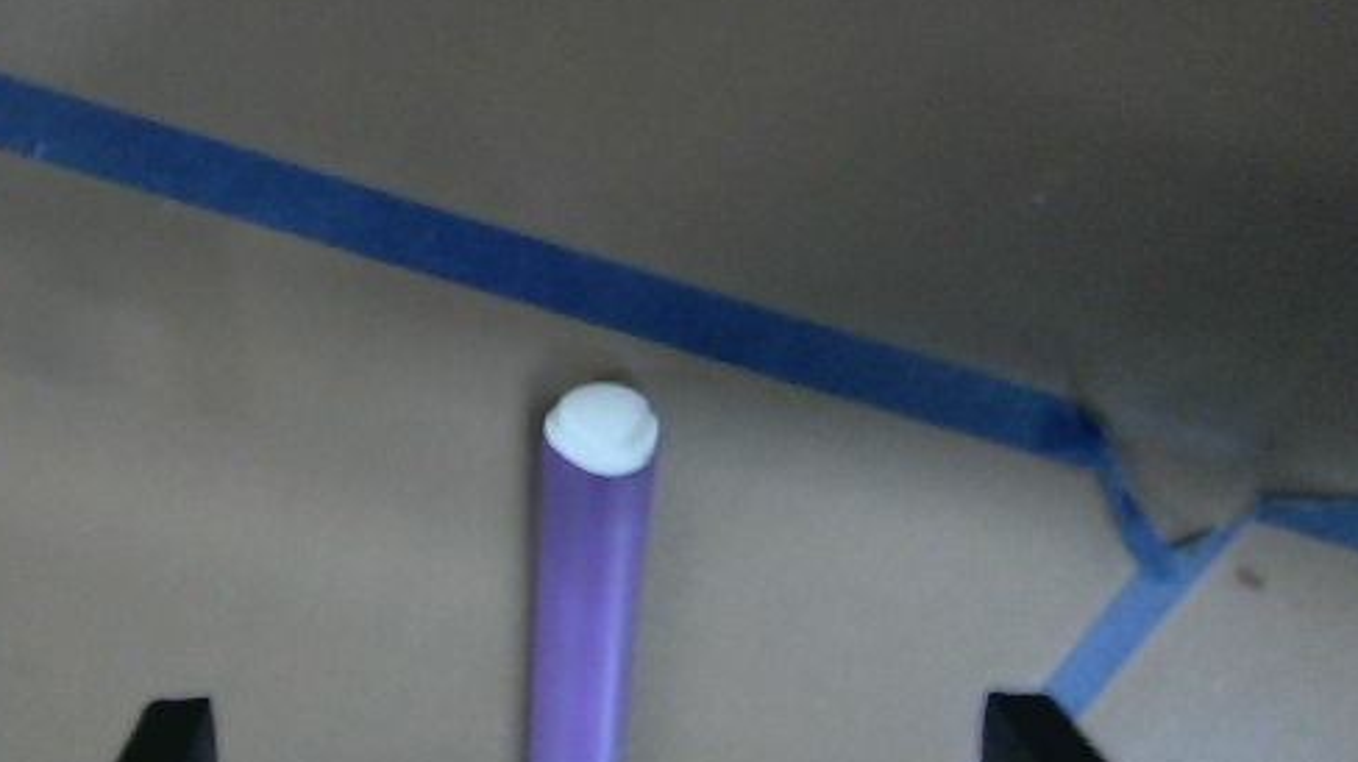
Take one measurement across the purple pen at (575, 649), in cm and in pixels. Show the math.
Physical size ≈ 1.4 cm
Edge pixels: (535, 646), (630, 654)
Size in pixels = √((630 − 535)² + (654 − 646)²) = 95 px
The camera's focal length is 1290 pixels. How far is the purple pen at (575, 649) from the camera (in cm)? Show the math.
Depth = focal length × physical size / size in pixels = 1290 × 1.4 / 95 = 19.0 cm
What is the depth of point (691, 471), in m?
0.19
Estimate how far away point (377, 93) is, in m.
0.15
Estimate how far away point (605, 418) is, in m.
0.17
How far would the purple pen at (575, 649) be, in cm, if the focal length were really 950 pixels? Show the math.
Depth = focal length × physical size / size in pixels = 950 × 1.4 / 95 = 14.0 cm
